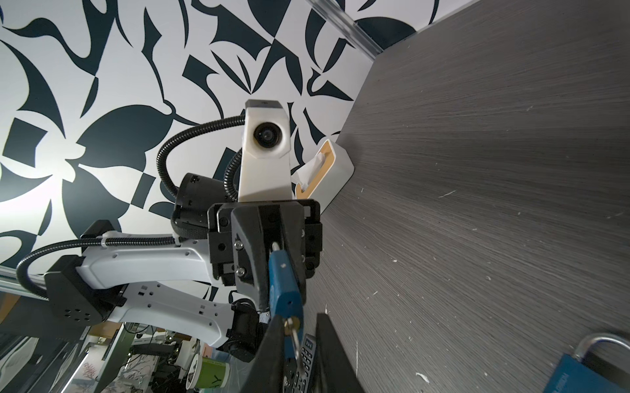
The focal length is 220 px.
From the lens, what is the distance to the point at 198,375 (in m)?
0.65

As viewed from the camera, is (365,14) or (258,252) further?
(365,14)

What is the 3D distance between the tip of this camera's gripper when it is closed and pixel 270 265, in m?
0.04

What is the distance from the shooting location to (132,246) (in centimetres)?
30.8

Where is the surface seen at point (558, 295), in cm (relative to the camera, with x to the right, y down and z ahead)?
(21.8, 7.6, 18.6)

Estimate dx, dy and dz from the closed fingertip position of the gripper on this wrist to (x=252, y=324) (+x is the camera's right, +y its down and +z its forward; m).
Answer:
(-0.099, 0.194, 0.364)

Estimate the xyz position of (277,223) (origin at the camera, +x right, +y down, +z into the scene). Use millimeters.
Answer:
(-19, 19, 180)

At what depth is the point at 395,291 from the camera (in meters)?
0.32

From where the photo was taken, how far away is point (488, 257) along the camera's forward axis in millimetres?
238

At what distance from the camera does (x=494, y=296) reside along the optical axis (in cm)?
22.1

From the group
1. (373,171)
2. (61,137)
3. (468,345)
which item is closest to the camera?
(468,345)

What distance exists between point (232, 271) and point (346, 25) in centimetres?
75.5

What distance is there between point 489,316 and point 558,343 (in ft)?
0.15

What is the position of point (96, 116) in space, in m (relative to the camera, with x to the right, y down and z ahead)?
(-0.524, -0.201, 0.566)

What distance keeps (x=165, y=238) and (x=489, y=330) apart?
391 mm

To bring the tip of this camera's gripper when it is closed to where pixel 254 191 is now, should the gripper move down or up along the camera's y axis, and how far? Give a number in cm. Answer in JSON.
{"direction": "up", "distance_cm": 5.7}

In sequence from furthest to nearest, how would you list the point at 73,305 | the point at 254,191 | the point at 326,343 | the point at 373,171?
1. the point at 373,171
2. the point at 73,305
3. the point at 254,191
4. the point at 326,343

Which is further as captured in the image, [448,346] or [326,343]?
[448,346]

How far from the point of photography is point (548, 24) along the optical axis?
27.7 cm

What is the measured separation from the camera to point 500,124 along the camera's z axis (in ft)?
0.92

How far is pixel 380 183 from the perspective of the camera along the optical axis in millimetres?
438

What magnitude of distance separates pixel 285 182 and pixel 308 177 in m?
0.40

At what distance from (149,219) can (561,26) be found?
0.89 metres

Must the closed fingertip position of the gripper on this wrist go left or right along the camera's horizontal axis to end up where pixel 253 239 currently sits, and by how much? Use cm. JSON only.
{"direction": "left", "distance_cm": 3.1}

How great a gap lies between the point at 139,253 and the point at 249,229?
0.787 ft

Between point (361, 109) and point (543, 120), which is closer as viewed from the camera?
point (543, 120)

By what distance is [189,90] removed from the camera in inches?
24.16
